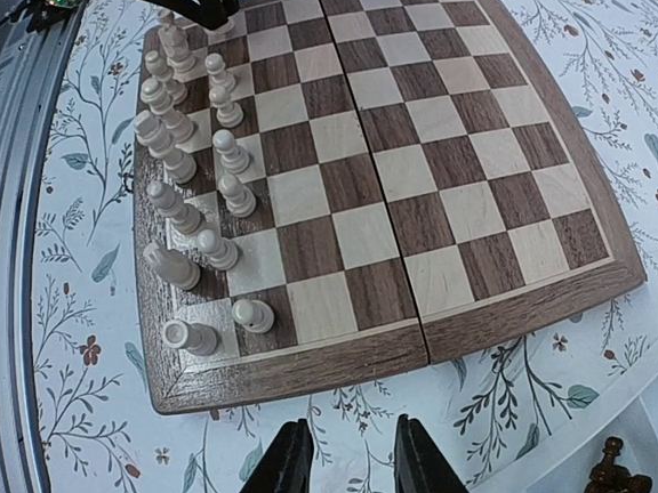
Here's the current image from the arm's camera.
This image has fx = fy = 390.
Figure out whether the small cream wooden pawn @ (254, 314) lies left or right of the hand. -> Relative to the end effector, the small cream wooden pawn @ (254, 314) falls on the left.
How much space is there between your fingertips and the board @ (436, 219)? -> The separation between the fingertips and the board measures 0.129 m.
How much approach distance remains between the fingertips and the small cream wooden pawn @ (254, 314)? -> The along-axis distance from the fingertips to the small cream wooden pawn @ (254, 314) works out to 0.073 m.
